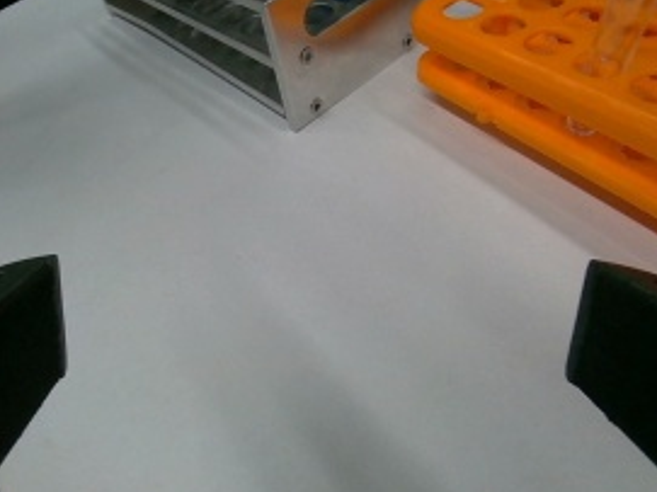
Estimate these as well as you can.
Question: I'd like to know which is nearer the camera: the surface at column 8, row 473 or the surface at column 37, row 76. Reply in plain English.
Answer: That's the surface at column 8, row 473.

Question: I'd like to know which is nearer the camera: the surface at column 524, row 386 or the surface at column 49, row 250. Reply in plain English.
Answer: That's the surface at column 524, row 386.

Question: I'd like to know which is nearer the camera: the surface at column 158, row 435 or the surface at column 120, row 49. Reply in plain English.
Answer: That's the surface at column 158, row 435.

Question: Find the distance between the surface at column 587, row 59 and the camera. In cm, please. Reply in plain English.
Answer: 20.6 centimetres or so.

